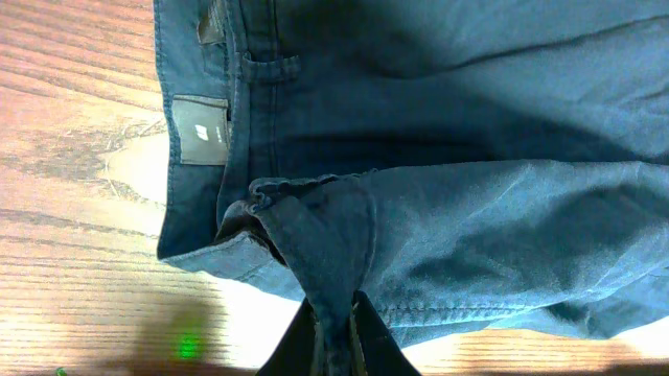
Query: Which image direction, left or right, takes a centred tool away from the navy cloth at column 470, row 196?
Result: Left
Query: With pixel x increasing to the right, is the image centre's x minus the navy cloth at column 470, row 196's x-coordinate negative or positive?
Result: Negative
